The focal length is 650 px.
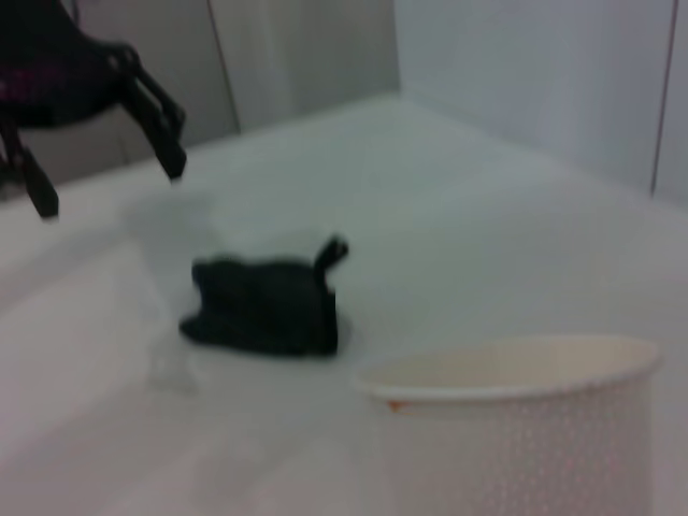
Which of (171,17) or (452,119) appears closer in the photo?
(452,119)

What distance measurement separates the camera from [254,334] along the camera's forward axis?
41.3 centimetres

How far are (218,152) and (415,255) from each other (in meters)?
0.30

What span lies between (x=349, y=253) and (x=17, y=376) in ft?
0.78

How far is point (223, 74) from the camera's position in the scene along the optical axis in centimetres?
135.8

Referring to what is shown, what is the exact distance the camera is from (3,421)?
15.17 inches

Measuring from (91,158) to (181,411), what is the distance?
126.8cm

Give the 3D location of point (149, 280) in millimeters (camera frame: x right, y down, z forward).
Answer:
(-152, 15, 495)

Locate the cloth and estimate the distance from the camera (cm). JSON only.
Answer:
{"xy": [266, 307], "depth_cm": 41.4}

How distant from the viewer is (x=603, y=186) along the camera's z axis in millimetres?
529

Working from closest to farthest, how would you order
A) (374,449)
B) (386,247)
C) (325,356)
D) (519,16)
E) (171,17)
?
1. (374,449)
2. (325,356)
3. (386,247)
4. (519,16)
5. (171,17)

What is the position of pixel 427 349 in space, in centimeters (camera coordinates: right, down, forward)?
(4.6, 5.5, 39.4)

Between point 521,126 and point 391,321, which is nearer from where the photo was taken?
point 391,321

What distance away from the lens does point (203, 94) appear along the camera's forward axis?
1.35 metres

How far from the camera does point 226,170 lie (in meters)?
0.64

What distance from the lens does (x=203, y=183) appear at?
625mm

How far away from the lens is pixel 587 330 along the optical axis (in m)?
0.39

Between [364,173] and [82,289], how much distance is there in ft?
0.86
